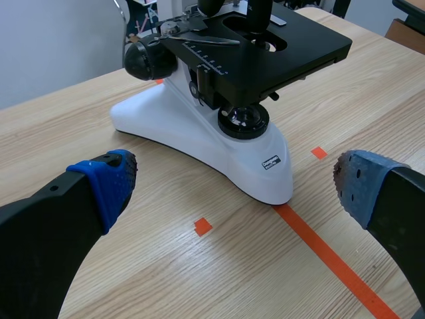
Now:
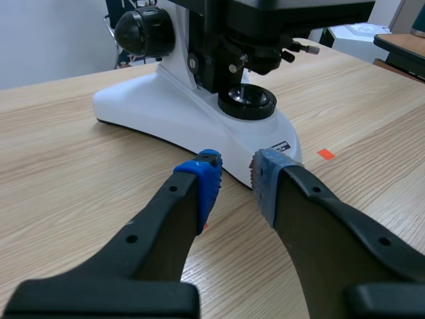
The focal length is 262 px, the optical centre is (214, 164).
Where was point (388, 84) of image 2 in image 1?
[395, 64]
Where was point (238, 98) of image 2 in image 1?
[234, 120]
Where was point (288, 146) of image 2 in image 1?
[278, 160]
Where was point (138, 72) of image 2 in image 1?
hidden
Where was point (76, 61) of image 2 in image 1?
[85, 35]
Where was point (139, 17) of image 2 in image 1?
[144, 49]
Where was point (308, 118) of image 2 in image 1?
[307, 113]
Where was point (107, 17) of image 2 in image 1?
out of view
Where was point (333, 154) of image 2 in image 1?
[325, 152]
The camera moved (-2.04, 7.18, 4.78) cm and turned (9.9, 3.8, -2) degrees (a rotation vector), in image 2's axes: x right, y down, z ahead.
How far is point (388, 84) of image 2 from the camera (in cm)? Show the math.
Same point in image 1: (395, 64)
Lens distortion: small
With the camera's turn undone = (395, 64) rotated by (-9.9, -3.8, 2) degrees = (365, 121)
Disparity in y = 121 - 84 = 37 px
Pixels from centre = 121 - 164 = -43 px
Depth = (focal length · move down - pixels from centre · move ahead) / disparity = (262 · 7.18 - (-43) · 4.78) / 37 = (1881.16 - (-205.54)) / 37 = 2086.7 / 37 = 56.4 cm
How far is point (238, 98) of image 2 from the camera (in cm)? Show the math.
Same point in image 1: (234, 120)
Lens distortion: small
With the camera's turn undone = (234, 120) rotated by (-9.9, -3.8, 2) degrees = (217, 166)
Disparity in y = 166 - 98 = 68 px
Pixels from centre = 166 - 164 = 2 px
Depth = (focal length · move down - pixels from centre · move ahead) / disparity = (262 · 7.18 - 2 · 4.78) / 68 = (1881.16 - 9.56) / 68 = 1871.6 / 68 = 27.5 cm
